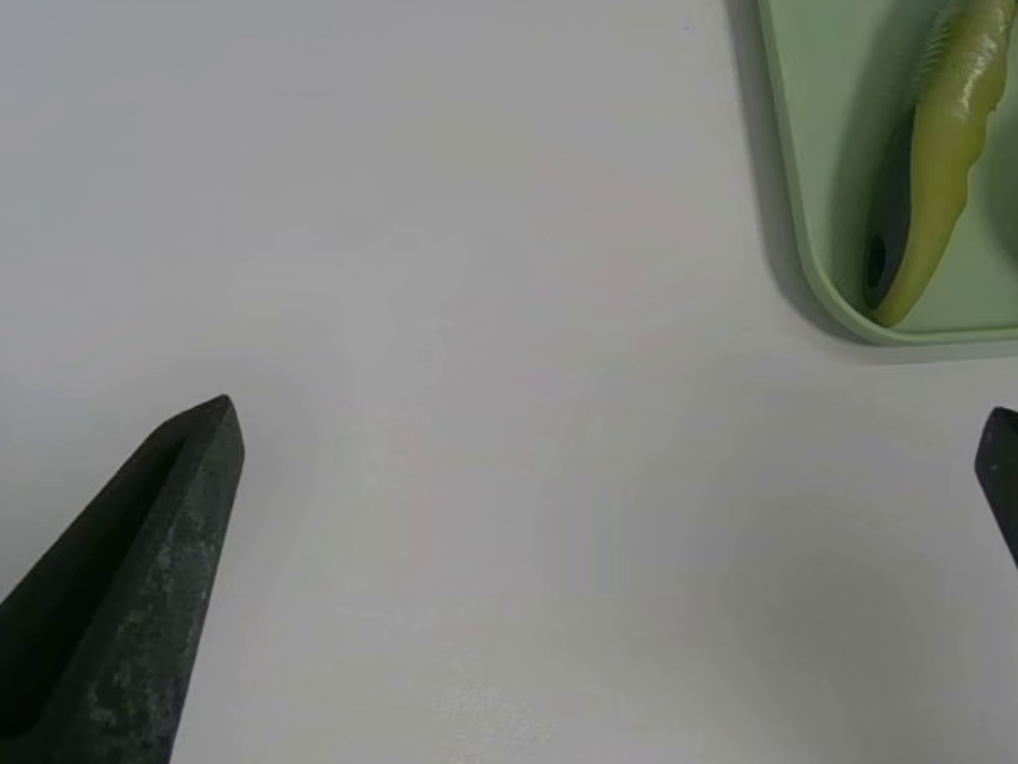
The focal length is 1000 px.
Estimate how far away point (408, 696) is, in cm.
27.7
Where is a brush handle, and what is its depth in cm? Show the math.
Pixel: (938, 140)
Edge pixels: (893, 137), (973, 163)
Size in pixels = sqrt((973 - 893)^2 + (163 - 137)^2) = 84 px
Physical size: about 2.6 cm
Distance = focal length * physical size / size in pixels = 1000 * 2.6 / 84 = 31.0 cm
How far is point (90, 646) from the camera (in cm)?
8.2
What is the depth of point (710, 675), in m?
0.29
